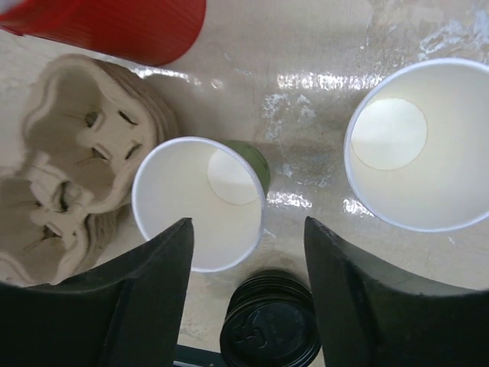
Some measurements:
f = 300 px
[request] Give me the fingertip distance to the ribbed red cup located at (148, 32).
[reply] Roughly 0.158 metres.
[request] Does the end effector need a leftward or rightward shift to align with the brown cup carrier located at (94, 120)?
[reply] For the brown cup carrier located at (94, 120), it's left.
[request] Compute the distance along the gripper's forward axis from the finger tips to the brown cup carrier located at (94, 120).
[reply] Approximately 0.135 metres.
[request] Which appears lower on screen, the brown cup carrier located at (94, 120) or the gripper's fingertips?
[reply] In the photo, the gripper's fingertips appear lower than the brown cup carrier located at (94, 120).
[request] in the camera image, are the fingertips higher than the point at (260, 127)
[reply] No.
